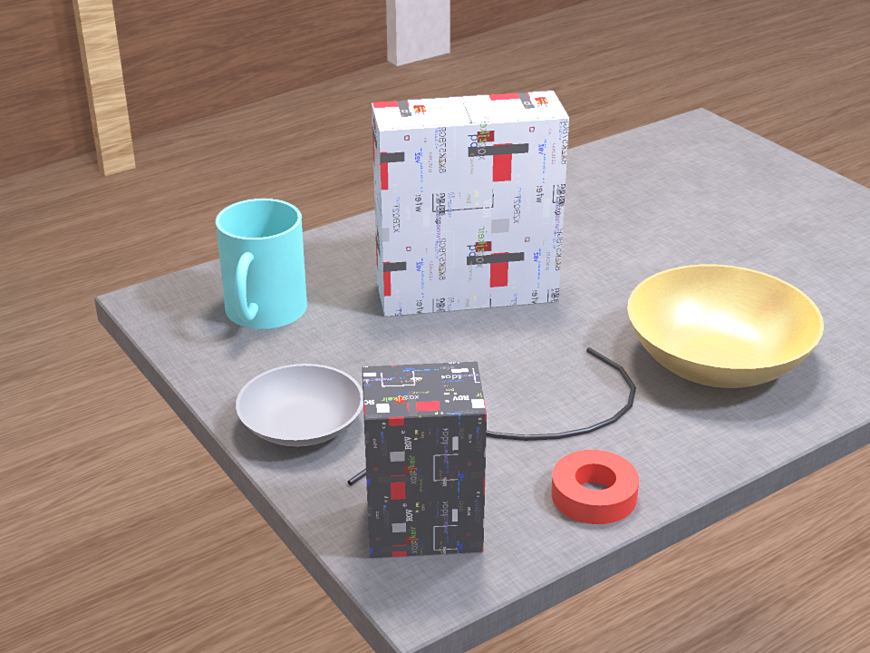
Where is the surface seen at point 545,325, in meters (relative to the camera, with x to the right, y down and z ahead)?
(0.104, -0.001, 1.230)

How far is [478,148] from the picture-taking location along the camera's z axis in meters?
1.16

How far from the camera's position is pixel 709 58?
13.995ft

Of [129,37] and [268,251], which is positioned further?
[129,37]

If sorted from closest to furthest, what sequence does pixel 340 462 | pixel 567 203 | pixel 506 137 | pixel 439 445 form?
pixel 439 445 → pixel 340 462 → pixel 506 137 → pixel 567 203

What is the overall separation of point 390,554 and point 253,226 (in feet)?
1.35

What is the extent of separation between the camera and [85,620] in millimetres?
2192

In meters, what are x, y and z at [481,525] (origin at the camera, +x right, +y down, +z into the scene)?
(0.034, 0.146, 0.958)

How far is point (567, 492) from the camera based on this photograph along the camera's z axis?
1001 mm

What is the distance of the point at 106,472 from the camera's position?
2.52 m

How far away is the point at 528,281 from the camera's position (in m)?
1.25

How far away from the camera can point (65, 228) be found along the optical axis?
332.4cm

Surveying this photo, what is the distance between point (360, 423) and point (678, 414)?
0.887ft

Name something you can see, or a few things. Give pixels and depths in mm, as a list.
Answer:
- bowl (300, 404): 1121 mm

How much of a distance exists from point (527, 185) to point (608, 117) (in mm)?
2771

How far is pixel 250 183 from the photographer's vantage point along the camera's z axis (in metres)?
3.53

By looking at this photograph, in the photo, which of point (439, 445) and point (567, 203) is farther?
point (567, 203)

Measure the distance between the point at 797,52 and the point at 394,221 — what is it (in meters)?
3.45
